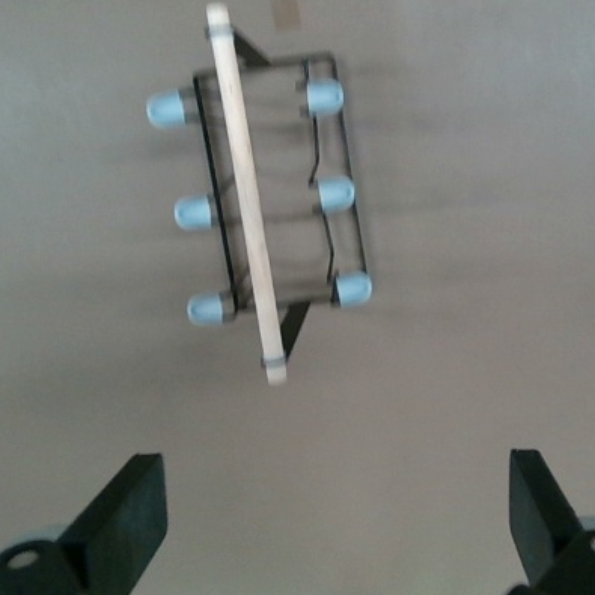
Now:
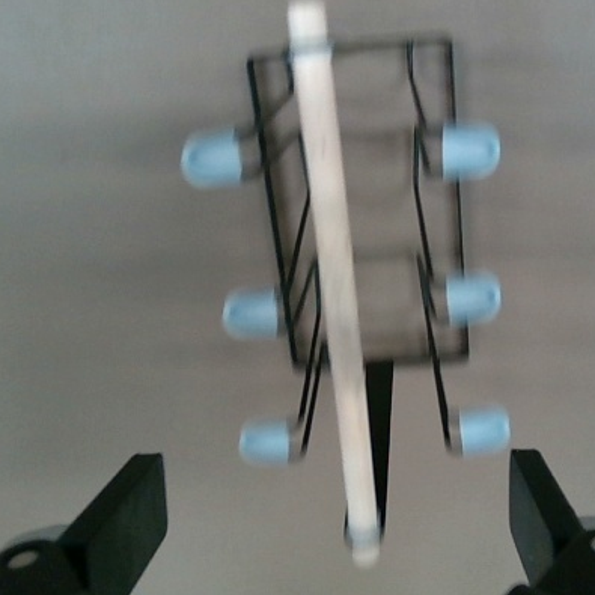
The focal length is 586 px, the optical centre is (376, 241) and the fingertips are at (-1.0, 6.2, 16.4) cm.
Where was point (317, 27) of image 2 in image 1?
[224, 18]
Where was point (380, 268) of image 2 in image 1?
[298, 227]
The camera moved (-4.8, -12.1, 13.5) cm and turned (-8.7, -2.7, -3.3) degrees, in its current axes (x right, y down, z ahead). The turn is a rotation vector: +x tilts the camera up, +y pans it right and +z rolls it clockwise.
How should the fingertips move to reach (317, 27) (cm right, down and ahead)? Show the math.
In image 1: (224, 18)
Lens distortion: small
Corrected for the turn = (224, 18) rotated by (8.7, 2.7, 3.3) degrees = (260, -96)
Shift in y = -96 − 27 = -123 px
Pixels from centre = -96 − 241 = -337 px
Depth = (focal length × move down − pixels from centre × move ahead) ÷ shift = (586 × (-12.1) − (-337) × 13.5) ÷ (-123) = (-7090.6 − (-4549.5)) ÷ (-123) = -2541.1 ÷ (-123) = 20.7 cm
Right of the camera = (x − centre x) × depth ÷ focal length = (317 − 376) × 20.7 ÷ 586 = -2.1 cm
Down from the camera = (y − centre y) × depth ÷ focal length = (27 − 241) × 20.7 ÷ 586 = -7.6 cm
From the fingertips = (right, down, depth) − fingertips = (-2.1, -7.6, 20.7) − (-1.0, 6.2, 16.4) = (-1.1, -13.8, 4.3) cm
Would the fingertips close on that exact spot? no
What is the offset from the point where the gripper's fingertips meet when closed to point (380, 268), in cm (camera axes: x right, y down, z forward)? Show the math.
In image 1: (298, 227)
Lens distortion: small
Corrected for the turn = (298, 227) rotated by (8.7, 2.7, 3.3) degrees = (329, 134)
Shift in y = 134 − 268 = -134 px
Pixels from centre = 134 − 241 = -107 px
Depth = (focal length × move down − pixels from centre × move ahead) ÷ shift = (586 × (-12.1) − (-107) × 13.5) ÷ (-134) = (-7090.6 − (-1444.5)) ÷ (-134) = -5646.1 ÷ (-134) = 42.1 cm
Right of the camera = (x − centre x) × depth ÷ focal length = (380 − 376) × 42.1 ÷ 586 = 0.3 cm
Down from the camera = (y − centre y) × depth ÷ focal length = (268 − 241) × 42.1 ÷ 586 = 1.9 cm
From the fingertips = (right, down, depth) − fingertips = (0.3, 1.9, 42.1) − (-1.0, 6.2, 16.4) = (1.3, -4.3, 25.7) cm
Would the fingertips close on that exact spot? no
